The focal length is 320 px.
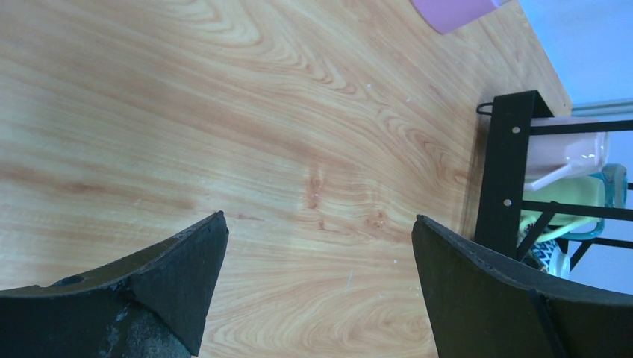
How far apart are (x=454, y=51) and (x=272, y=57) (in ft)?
0.925

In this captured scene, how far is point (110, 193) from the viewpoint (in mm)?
173

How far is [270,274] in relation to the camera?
0.242m

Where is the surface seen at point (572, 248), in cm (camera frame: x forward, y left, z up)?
(55.5, -43.6, -11.6)

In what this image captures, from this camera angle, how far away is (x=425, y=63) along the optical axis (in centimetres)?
36.9

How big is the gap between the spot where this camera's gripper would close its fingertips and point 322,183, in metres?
0.124

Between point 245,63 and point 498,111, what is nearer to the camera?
point 245,63

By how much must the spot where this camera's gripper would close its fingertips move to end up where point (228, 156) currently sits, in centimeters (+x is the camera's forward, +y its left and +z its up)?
(6.7, 6.1, 3.4)

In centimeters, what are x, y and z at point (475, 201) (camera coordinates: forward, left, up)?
(46.5, -22.1, -2.7)

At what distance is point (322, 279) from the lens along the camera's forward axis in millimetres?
277

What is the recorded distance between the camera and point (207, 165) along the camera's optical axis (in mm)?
208

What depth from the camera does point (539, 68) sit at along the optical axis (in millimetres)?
638

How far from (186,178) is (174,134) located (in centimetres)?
2.8

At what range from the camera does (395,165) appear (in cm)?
34.0

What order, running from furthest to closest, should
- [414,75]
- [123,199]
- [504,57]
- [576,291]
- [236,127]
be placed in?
[504,57], [414,75], [236,127], [123,199], [576,291]

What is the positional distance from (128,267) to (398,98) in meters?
0.306

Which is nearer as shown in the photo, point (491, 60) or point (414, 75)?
point (414, 75)

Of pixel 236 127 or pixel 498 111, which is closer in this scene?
pixel 236 127

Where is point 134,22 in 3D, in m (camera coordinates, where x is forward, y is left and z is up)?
(0.177, 0.104, 0.088)

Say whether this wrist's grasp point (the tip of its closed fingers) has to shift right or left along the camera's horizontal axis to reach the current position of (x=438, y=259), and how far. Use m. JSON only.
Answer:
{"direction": "right", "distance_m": 0.043}

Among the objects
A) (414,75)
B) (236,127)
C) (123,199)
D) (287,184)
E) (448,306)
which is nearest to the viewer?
(448,306)

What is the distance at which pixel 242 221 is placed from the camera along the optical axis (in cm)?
22.5

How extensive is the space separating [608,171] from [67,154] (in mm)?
631

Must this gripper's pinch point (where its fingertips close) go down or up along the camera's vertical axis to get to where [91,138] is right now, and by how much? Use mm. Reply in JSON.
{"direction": "up", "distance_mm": 40}

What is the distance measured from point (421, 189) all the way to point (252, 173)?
0.219 metres

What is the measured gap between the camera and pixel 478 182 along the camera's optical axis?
0.470m

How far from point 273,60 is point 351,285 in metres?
0.207
